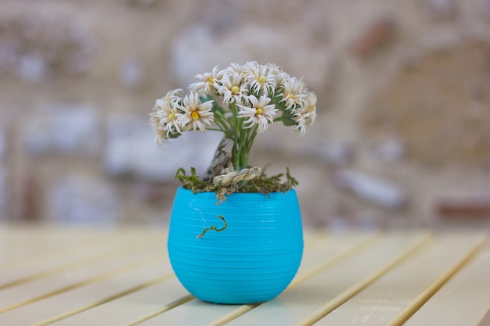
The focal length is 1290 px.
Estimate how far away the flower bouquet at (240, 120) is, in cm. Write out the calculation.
Opposite edges: (150, 117), (315, 117)
Physical size ≈ 9.7 cm
Apparent size = 315 − 150 = 165 px
Distance = focal length × physical size ÷ apparent size = 1290 × 9.7 ÷ 165 = 75.8 cm
